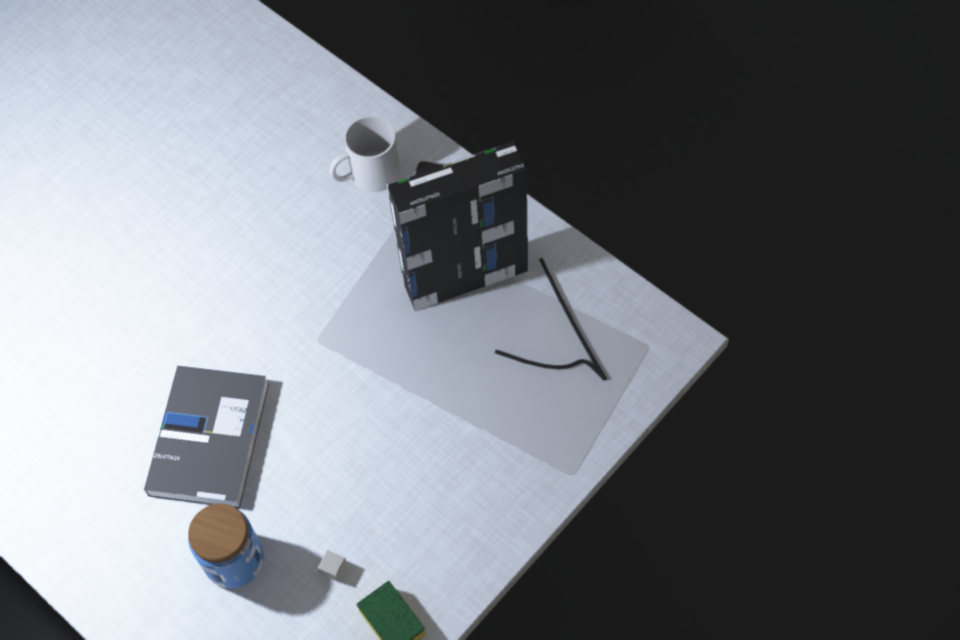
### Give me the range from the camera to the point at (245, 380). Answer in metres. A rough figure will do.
2.2 m

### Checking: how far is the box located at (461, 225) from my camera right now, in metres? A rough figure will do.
2.1 m

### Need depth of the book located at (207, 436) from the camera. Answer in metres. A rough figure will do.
2.1 m

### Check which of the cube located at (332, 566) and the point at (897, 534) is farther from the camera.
the point at (897, 534)

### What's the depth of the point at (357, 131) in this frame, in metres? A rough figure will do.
2.3 m

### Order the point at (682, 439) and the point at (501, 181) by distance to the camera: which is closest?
the point at (501, 181)

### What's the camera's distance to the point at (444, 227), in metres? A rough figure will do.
2.1 m

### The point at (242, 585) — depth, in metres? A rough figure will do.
2.0 m

